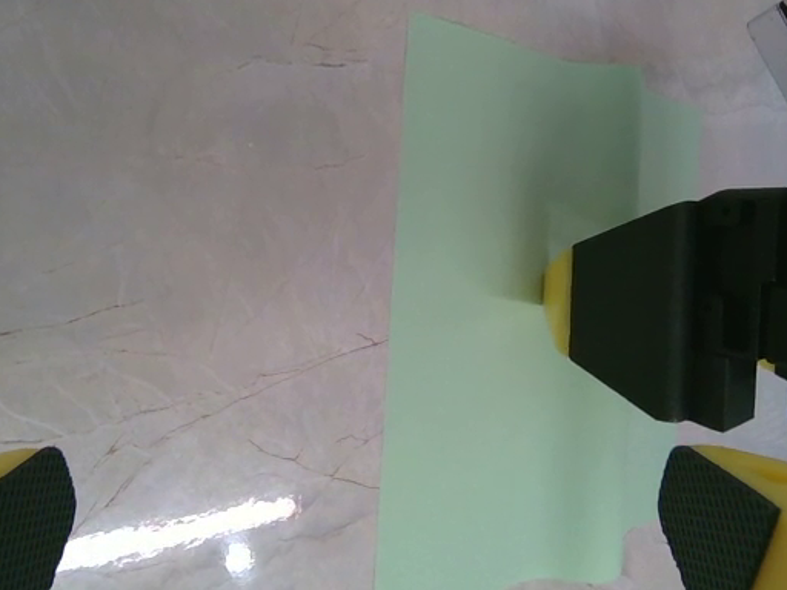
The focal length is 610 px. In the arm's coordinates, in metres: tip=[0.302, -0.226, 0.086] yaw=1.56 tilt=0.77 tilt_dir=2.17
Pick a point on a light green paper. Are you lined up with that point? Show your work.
Light green paper: pixel (518, 475)
Spot straight below the gripper: (189, 388)
Gap right in the image ~ 0.127 m
Gap up in the image ~ -0.055 m
Image right, in the arm's axes = (cos(yaw), sin(yaw)) = (cos(1.56), sin(1.56)) = (0.011, 1.000)
Image up, in the arm's axes = (-sin(yaw), cos(yaw)) = (-1.000, 0.011)
Move = gap right * image right + gap up * image up = 0.127 * (0.011, 1.000) + (-0.055) * (-1.000, 0.011) = (0.056, 0.126) m
Goal = tip + move = (0.302, -0.226) + (0.056, 0.126) = (0.358, -0.100) m
Length of the move = sqrt(0.056**2 + 0.126**2) = 0.138 m
Lined up (within 0.02 m)? 0.138 >= 0.02, so no
